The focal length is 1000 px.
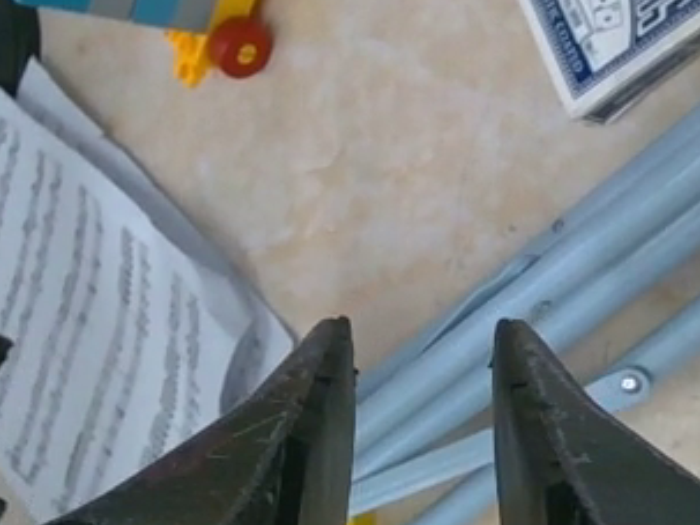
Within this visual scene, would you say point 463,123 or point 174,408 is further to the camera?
point 174,408

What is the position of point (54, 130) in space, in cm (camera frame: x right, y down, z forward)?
(-17.1, -7.8, 59.8)

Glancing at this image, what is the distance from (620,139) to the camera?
33.0cm

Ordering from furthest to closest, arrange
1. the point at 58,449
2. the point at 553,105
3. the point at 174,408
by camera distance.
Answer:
1. the point at 58,449
2. the point at 174,408
3. the point at 553,105

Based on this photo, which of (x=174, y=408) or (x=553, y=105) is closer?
(x=553, y=105)

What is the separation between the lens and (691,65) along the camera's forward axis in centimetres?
30.9

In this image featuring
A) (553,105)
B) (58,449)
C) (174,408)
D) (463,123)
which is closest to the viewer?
(553,105)

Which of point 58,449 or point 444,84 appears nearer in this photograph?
point 444,84

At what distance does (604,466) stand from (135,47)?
0.507 m

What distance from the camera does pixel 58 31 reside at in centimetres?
62.1

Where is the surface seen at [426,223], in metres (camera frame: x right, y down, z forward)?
(0.031, -0.016, 0.398)

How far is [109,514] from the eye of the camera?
81mm

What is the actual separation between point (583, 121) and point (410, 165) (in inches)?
3.76

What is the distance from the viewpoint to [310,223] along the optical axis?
449mm

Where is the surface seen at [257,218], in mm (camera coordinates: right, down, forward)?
(-42, -21, 477)

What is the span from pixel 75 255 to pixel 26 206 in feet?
0.187

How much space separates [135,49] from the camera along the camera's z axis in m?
0.557

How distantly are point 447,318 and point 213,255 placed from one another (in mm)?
169

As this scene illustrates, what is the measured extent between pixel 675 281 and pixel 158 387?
0.980 feet

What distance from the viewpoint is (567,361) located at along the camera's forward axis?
0.339 meters

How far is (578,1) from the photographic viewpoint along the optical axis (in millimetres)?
319

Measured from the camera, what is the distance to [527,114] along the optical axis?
0.359 m

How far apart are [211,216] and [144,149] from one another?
0.235ft
